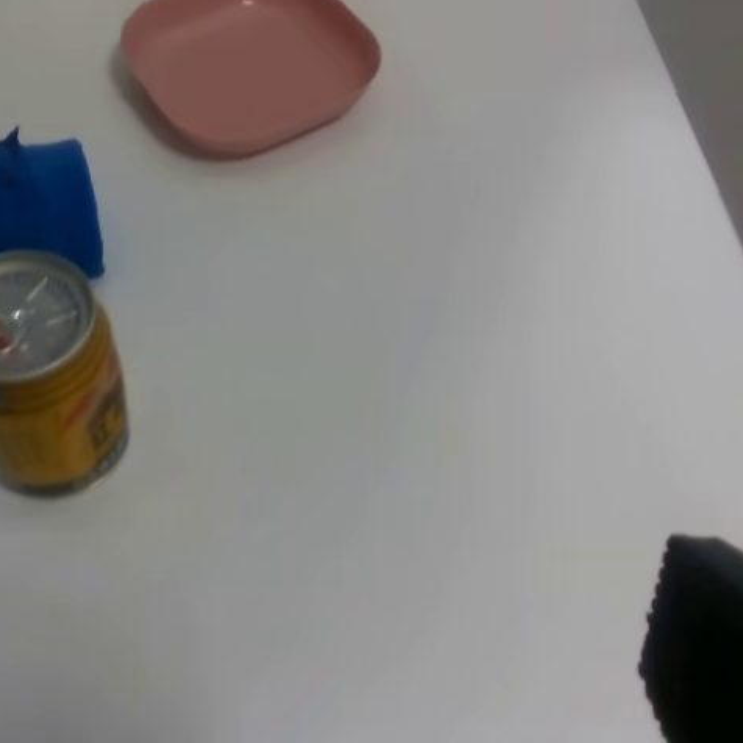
Depth to the can, please.

roughly 344 mm

State whether the can appears left or right of the gripper.

left

